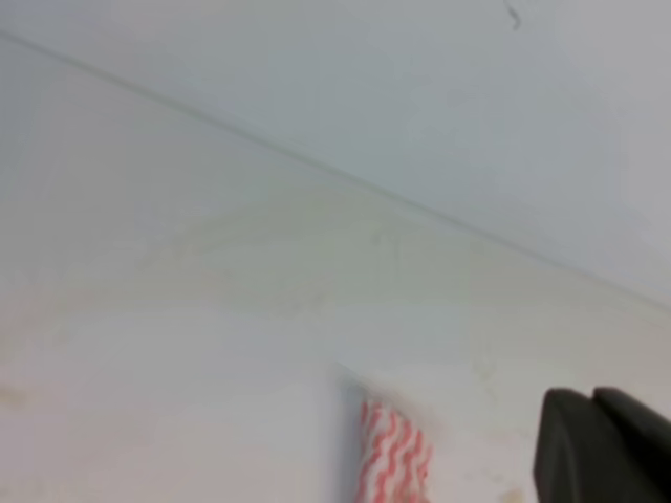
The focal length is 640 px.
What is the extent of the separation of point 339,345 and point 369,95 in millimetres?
205

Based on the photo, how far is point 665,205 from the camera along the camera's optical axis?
0.473m

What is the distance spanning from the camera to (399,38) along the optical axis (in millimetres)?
465

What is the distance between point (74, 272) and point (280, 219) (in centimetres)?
18.3

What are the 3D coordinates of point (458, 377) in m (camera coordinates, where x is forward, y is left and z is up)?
(0.510, -0.107, -0.086)

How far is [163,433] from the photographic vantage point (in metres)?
0.465

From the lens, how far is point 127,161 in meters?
0.613

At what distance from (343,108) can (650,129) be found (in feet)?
0.773

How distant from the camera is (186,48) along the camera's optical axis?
0.571 m

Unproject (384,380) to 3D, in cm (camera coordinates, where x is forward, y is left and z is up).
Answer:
(50.4, -4.8, -8.8)

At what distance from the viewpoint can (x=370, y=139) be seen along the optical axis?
21.93 inches

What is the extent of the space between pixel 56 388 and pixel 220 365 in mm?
121

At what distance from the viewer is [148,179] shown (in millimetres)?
603

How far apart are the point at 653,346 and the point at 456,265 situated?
173 millimetres

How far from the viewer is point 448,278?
1.854ft

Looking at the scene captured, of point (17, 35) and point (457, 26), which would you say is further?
point (17, 35)

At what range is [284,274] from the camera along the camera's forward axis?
1.822 ft

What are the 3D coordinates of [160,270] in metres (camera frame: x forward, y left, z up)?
(0.546, 0.139, -0.001)

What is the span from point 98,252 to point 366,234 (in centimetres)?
23.7
